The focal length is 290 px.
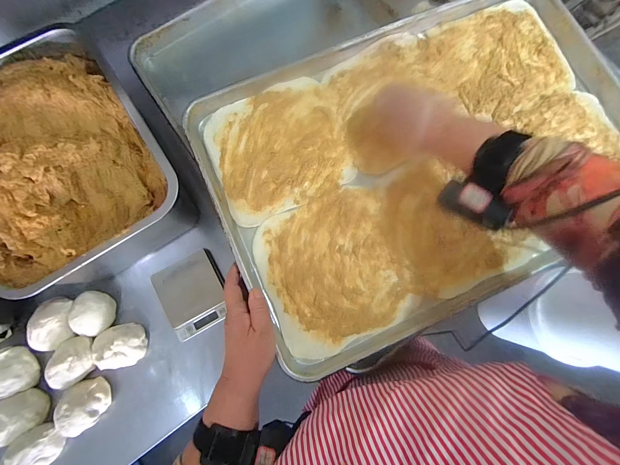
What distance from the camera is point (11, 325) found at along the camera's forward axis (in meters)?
0.469

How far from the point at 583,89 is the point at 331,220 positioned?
0.459 metres

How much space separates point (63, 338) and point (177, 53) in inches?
19.80

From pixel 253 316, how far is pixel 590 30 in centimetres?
198.4

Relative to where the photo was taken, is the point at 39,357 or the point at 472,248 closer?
the point at 472,248

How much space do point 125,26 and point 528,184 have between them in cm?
81.1

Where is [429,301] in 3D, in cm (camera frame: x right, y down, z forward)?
(15.7, 9.2, 38.2)

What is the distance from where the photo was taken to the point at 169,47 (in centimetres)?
47.3

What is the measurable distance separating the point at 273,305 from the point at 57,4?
77.9cm

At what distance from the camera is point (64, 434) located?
1.431 feet

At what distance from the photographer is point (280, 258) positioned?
386 millimetres

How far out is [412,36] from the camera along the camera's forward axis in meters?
0.455

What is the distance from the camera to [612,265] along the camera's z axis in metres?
0.235

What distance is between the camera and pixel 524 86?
0.443 metres

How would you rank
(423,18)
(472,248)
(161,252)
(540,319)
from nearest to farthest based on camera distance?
1. (472,248)
2. (423,18)
3. (161,252)
4. (540,319)

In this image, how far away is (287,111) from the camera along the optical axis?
0.432 metres

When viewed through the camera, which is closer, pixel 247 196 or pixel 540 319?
pixel 247 196

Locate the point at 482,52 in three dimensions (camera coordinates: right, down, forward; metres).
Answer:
(0.274, -0.285, 0.458)

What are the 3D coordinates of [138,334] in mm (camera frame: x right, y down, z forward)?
(-279, 166, 472)

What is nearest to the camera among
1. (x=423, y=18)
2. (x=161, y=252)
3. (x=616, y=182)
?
(x=616, y=182)

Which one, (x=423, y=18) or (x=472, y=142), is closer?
(x=472, y=142)

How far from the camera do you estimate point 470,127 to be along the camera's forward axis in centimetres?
31.4

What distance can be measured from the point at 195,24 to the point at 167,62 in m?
0.085
